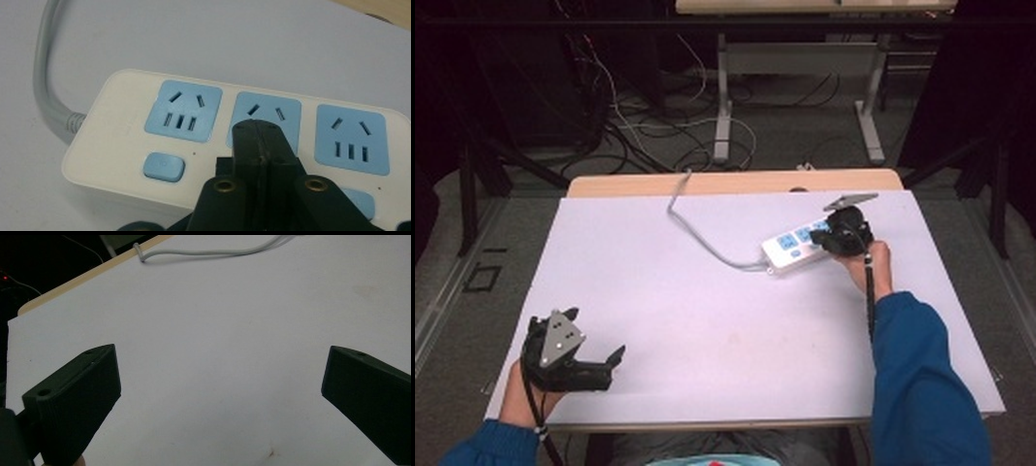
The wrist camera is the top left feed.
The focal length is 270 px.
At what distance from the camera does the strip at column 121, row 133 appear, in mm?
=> 134 mm
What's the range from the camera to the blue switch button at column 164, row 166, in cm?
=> 12.3 cm
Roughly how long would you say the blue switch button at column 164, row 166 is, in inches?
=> 0.7 in
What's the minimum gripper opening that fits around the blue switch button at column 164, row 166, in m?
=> 0.012 m
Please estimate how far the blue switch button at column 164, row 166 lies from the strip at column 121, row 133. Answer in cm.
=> 3.1 cm
